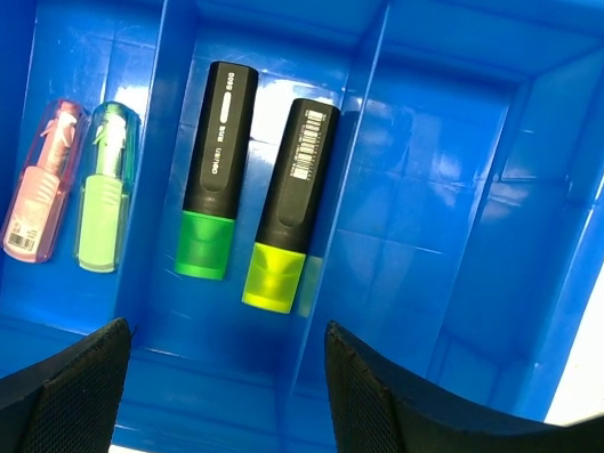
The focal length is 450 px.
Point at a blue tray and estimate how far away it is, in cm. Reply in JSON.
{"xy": [461, 240], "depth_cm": 23.5}
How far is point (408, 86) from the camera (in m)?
0.222
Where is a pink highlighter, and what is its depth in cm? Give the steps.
Pixel: (30, 231)
Opposite edges: (20, 261), (73, 102)
Size in pixels = sqrt((73 - 20)^2 + (261 - 102)^2) = 168 px
Physical size: about 8.5 cm
Distance from the camera = focal length * physical size / size in pixels = 450 * 8.5 / 168 = 22.8 cm
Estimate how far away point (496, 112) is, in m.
0.222
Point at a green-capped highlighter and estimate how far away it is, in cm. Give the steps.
Pixel: (111, 151)
Opposite edges: (93, 270), (118, 103)
Size in pixels = sqrt((118 - 93)^2 + (270 - 103)^2) = 169 px
Physical size: about 8.5 cm
Distance from the camera = focal length * physical size / size in pixels = 450 * 8.5 / 169 = 22.6 cm
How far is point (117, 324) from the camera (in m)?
0.139
